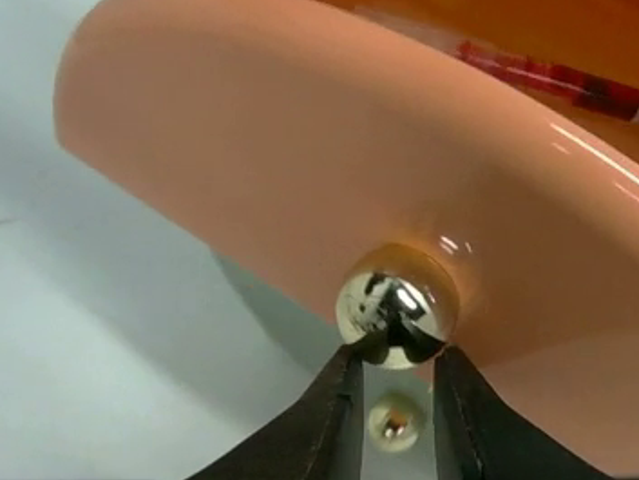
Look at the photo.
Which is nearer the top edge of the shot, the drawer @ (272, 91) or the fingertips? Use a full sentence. The drawer @ (272, 91) is nearer the top of the shot than the fingertips.
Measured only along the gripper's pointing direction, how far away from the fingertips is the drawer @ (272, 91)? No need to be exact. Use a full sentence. Counting only the direction the gripper points, the drawer @ (272, 91) is ahead of the jaw tips by 3 centimetres.
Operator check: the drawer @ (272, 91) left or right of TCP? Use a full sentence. For alignment with the drawer @ (272, 91), the direction of travel is left.
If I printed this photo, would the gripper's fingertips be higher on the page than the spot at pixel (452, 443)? Yes.
